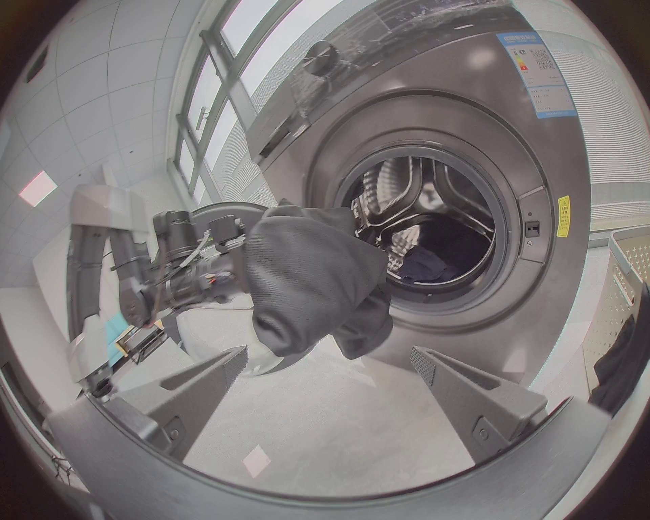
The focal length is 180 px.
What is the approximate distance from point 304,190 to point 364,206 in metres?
0.330

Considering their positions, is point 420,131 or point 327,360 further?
point 327,360

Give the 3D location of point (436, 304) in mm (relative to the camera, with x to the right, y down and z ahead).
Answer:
(221, 91, 309)

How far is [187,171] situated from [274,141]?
382.2cm

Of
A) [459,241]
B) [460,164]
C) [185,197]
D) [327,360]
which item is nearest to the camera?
[460,164]

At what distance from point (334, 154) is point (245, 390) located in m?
0.980

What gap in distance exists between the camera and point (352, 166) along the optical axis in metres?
0.269

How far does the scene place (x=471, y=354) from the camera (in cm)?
29.8

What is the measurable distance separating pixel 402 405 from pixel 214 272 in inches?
23.24

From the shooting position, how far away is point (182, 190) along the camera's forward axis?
2895 millimetres

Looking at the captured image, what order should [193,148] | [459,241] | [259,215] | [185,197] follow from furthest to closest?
1. [185,197]
2. [193,148]
3. [459,241]
4. [259,215]

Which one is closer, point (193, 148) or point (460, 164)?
point (460, 164)

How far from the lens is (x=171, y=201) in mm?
2803

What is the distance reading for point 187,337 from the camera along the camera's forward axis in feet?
1.107

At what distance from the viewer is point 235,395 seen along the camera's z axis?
2.142 feet

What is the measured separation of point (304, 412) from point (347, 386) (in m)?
0.181

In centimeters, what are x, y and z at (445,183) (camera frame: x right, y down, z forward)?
(32.6, -20.8, 40.2)

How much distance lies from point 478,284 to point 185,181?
453.0cm

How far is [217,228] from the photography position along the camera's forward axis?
0.181 meters

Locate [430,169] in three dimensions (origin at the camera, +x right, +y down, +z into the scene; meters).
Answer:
(0.288, -0.249, 0.409)

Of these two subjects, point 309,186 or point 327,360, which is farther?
point 327,360

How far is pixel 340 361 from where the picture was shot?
0.655 metres

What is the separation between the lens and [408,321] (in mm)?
377
